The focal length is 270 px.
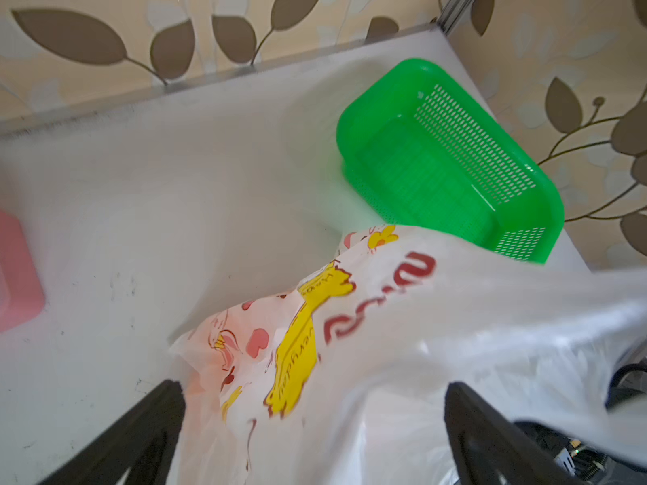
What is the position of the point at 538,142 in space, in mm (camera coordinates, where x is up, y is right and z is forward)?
(216, 493, 635)

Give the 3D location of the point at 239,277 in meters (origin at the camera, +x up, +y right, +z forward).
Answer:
(-0.049, -0.127, 0.403)

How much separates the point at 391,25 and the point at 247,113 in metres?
0.400

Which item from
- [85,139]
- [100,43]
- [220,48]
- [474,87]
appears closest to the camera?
[100,43]

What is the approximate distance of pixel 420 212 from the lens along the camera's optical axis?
0.508 m

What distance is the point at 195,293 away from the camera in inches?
15.04

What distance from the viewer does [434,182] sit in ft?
1.749

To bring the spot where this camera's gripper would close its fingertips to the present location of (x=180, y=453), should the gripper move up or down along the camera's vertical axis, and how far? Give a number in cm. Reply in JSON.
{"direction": "down", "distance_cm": 19.2}

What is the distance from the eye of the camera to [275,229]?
43.5cm

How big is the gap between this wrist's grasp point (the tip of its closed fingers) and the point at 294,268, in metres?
0.335

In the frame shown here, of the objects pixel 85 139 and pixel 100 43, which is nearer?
pixel 100 43

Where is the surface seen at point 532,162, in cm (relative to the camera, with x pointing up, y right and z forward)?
(12.9, 35.8, 47.5)

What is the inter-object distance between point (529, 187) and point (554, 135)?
0.220 m

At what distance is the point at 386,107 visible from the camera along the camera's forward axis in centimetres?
51.0

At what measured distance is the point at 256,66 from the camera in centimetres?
50.7

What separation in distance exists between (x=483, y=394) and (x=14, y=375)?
49.3 centimetres

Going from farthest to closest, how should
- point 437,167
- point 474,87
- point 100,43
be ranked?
point 474,87 → point 437,167 → point 100,43

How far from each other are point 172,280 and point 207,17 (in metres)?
0.374

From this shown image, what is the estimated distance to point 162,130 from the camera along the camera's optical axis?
43.0cm

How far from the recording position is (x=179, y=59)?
43.5cm

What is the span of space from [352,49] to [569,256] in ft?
2.012

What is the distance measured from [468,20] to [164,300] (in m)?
0.864

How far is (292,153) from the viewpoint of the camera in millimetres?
478

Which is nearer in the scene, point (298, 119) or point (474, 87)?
point (298, 119)

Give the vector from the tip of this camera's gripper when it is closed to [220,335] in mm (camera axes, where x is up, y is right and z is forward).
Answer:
(-53, -118, 220)

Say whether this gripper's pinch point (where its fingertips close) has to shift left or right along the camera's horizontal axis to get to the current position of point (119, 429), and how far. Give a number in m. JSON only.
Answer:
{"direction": "left", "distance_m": 0.050}
